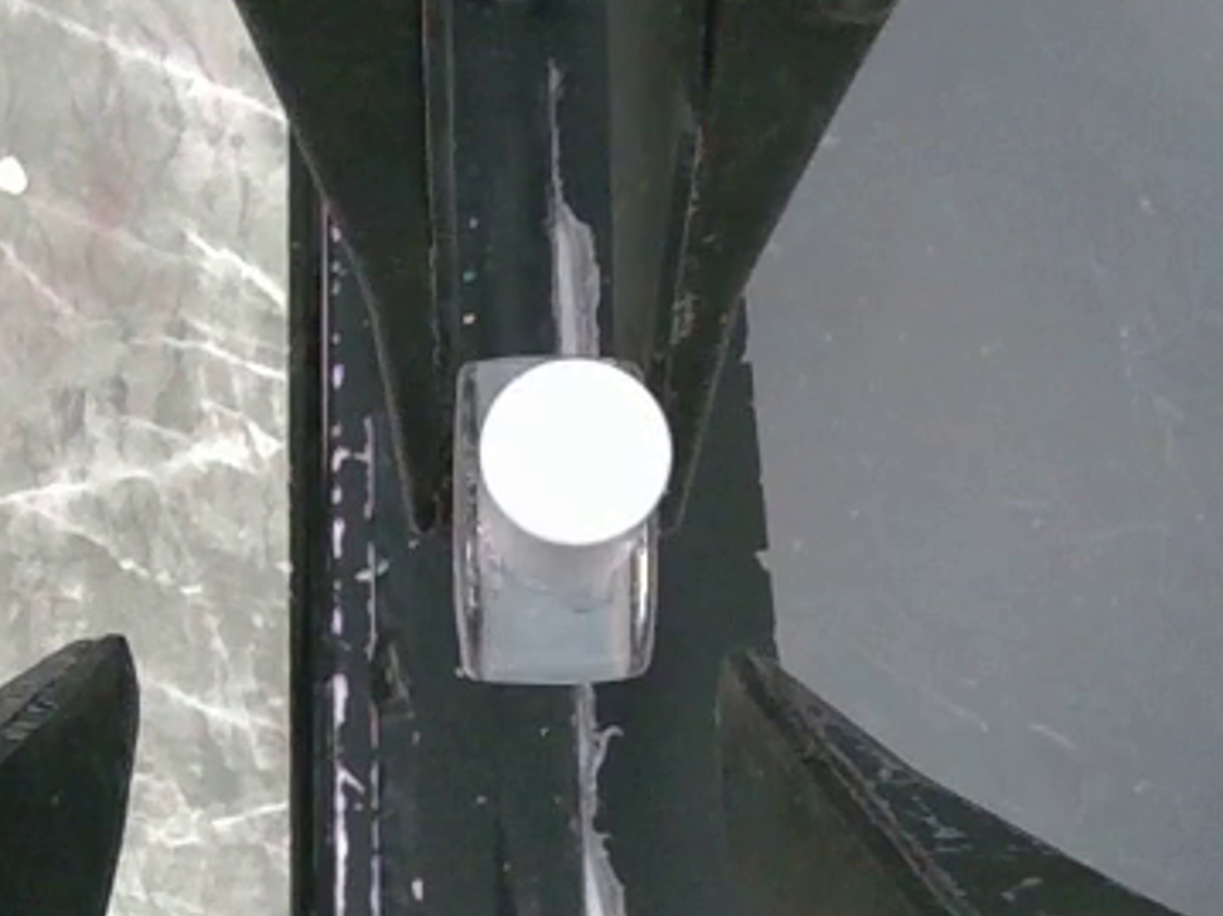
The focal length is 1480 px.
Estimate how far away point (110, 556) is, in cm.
36.2
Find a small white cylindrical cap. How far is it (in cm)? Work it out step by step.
Location: (577, 434)
Endpoints: (574, 359), (574, 587)
Size in the image = 587 − 359 = 228 px
Real size ≈ 1.9 cm
Depth = focal length × real size / size in the image = 1480 × 1.9 / 228 = 12.3 cm
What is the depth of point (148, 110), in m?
0.392
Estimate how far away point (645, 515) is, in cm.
11.8
